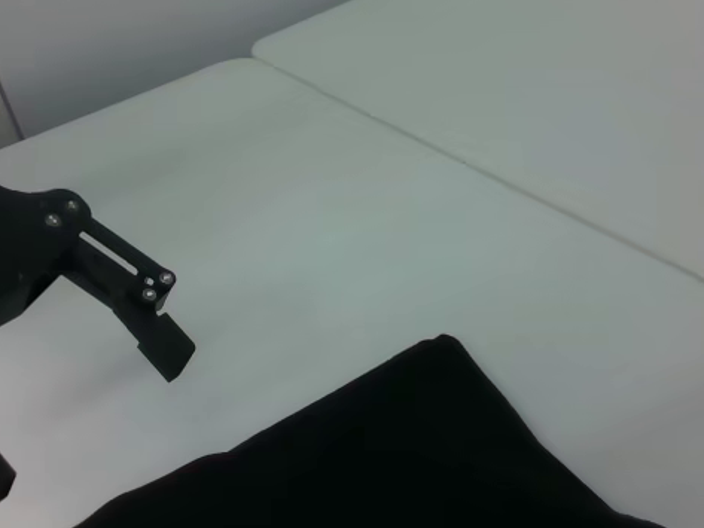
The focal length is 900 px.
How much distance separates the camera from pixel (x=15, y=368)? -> About 49.7 centimeters.
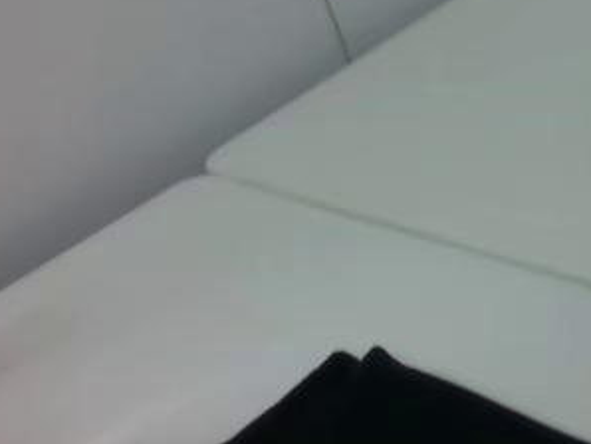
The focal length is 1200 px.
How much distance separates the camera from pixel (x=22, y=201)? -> About 92.8 centimeters.
